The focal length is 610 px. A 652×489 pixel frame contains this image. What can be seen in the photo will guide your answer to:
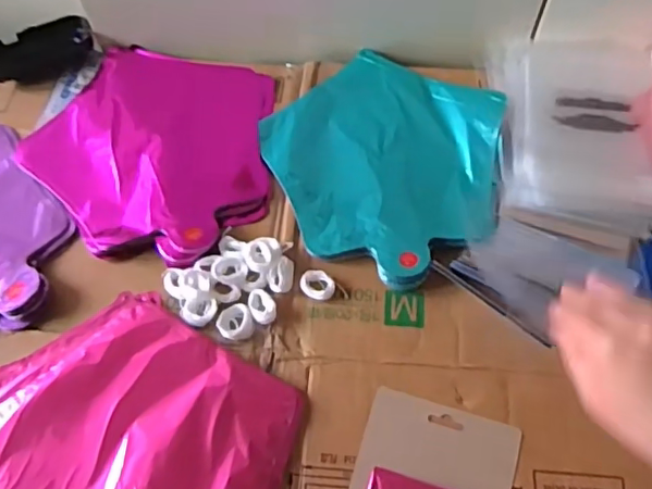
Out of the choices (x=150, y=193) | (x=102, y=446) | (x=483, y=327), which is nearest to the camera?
(x=102, y=446)

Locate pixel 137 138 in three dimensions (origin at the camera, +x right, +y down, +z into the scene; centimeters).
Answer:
(-18.6, -10.3, 60.8)

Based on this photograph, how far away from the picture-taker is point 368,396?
1.592ft

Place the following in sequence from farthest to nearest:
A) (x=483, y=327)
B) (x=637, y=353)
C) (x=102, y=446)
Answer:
(x=483, y=327)
(x=102, y=446)
(x=637, y=353)

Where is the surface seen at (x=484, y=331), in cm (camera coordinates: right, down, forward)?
(13.1, 7.3, 50.7)

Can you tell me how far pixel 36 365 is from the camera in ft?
1.635

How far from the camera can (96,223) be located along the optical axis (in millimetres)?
559

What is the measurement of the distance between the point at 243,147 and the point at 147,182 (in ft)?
0.339

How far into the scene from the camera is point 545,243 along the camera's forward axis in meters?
0.529

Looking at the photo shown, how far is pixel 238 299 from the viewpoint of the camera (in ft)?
1.703

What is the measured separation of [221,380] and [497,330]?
22.9cm

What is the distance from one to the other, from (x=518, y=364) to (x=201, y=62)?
0.440 metres

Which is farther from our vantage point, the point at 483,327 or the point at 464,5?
the point at 464,5

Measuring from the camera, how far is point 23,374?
0.496m

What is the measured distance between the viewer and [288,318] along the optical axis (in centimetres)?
51.6

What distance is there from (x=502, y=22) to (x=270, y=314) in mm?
405

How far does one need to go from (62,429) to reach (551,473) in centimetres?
37.7

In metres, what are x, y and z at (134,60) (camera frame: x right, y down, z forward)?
(-0.205, -0.195, 0.663)

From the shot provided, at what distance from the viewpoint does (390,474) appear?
1.485 feet

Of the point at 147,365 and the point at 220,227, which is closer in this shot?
the point at 147,365

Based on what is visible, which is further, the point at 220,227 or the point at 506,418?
the point at 220,227

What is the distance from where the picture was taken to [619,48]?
652mm

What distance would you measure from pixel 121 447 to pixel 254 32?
43.8 centimetres
